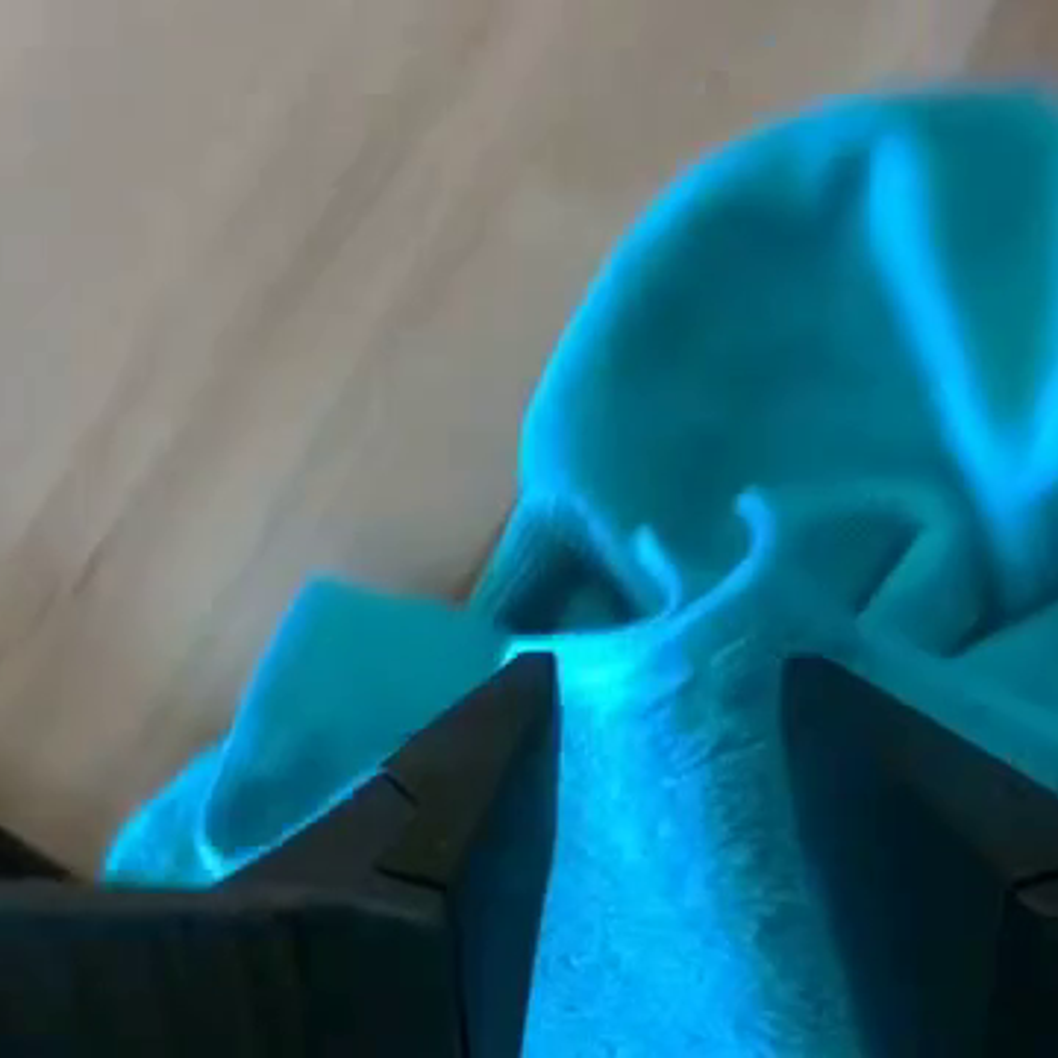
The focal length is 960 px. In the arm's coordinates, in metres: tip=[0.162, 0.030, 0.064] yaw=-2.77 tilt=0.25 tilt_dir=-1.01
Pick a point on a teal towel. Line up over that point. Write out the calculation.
Teal towel: pixel (715, 442)
Going straight down, the gripper lands at: (667, 591)
Offset right in the image: about 0.007 m
Offset up in the image: about 0.029 m
Image right, in the arm's axes = (cos(yaw), sin(yaw)) = (cos(-2.77), sin(-2.77)) = (-0.932, -0.363)
Image up, in the arm's axes = (-sin(yaw), cos(yaw)) = (0.363, -0.932)
Move = offset right * image right + offset up * image up = 0.007 * (-0.932, -0.363) + 0.029 * (0.363, -0.932) = (0.004, -0.030) m
New position = tip + move = (0.162, 0.030) + (0.004, -0.030) = (0.166, 0.000) m
Distance to move = sqrt(0.004^2 + (-0.030)^2) = 0.030 m
Lined up before moving (within 0.02 m)? 0.030 >= 0.02, so no
